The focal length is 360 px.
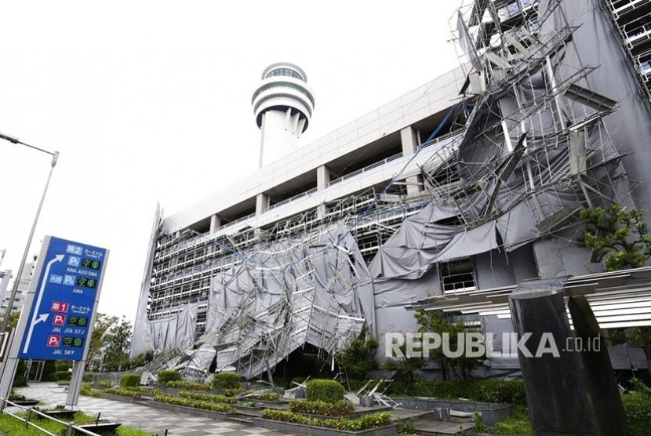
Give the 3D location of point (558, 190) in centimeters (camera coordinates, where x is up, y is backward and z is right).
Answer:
(95, -1230, 790)

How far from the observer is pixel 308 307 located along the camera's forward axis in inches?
626

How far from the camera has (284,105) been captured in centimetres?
5372

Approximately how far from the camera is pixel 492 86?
1496cm

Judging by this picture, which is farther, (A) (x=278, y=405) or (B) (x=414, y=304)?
(A) (x=278, y=405)

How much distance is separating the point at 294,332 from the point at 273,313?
8.10ft

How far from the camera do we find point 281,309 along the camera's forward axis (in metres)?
17.4

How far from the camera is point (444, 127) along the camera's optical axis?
75.5 ft

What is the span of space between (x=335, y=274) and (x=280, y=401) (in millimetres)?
7297

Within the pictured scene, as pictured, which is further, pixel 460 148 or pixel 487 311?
pixel 460 148

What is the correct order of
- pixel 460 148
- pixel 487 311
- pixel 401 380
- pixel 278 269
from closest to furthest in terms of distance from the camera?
pixel 487 311 < pixel 401 380 < pixel 460 148 < pixel 278 269

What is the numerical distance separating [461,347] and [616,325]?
839 cm

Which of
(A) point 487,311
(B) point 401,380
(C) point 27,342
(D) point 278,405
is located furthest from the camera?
(B) point 401,380

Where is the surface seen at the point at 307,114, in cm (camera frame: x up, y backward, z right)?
(1625, -5666, -276)

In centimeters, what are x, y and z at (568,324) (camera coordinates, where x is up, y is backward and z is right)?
(-112, -383, 256)

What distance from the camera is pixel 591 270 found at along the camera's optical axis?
10.7 m

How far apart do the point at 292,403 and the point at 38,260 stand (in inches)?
298

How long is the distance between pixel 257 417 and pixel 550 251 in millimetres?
10445

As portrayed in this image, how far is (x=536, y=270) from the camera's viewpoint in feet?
43.9

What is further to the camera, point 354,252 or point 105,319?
point 105,319

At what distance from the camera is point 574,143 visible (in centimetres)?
1132

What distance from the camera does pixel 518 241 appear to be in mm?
12898

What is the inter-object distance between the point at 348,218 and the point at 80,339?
13910mm
